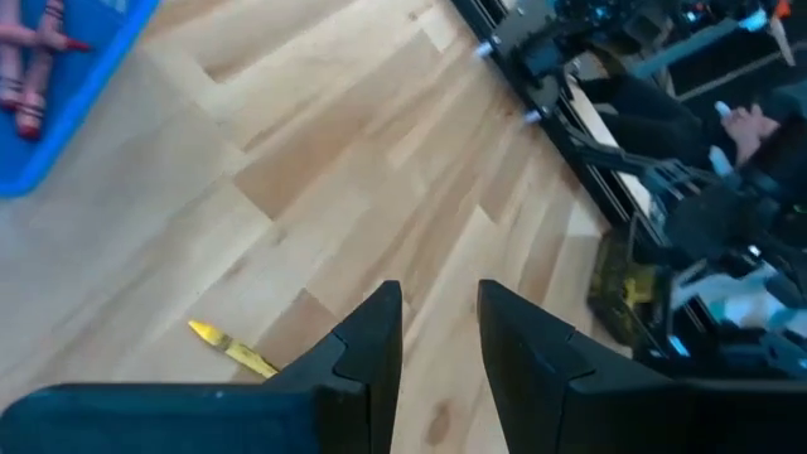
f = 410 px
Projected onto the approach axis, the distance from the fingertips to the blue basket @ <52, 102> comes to 12.4 centimetres.
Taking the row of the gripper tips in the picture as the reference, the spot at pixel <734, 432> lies below it.
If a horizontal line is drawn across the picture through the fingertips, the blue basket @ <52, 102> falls above it.
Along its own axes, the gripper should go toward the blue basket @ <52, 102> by 19.5 centimetres to the left and 4.6 centimetres up.
